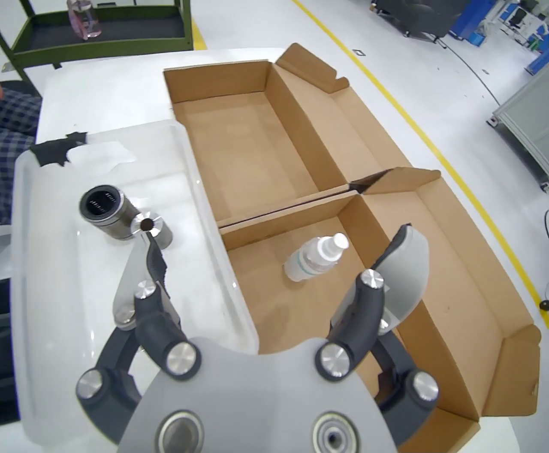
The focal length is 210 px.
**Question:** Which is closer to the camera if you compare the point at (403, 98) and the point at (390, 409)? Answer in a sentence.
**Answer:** The nearer to the camera, of the point at (403, 98) and the point at (390, 409), is the point at (390, 409).

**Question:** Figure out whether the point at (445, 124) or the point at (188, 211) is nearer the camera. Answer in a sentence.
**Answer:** Between the point at (445, 124) and the point at (188, 211), the nearer to the camera turns out to be the point at (188, 211).

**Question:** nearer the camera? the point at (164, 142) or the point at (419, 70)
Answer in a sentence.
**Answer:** In the depth comparison of the point at (164, 142) and the point at (419, 70), the closer one is the point at (164, 142).

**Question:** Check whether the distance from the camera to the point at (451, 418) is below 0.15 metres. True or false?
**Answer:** false

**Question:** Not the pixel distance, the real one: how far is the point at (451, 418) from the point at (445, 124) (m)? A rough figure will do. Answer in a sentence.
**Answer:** The distance separating the point at (451, 418) and the point at (445, 124) is roughly 2.02 metres.

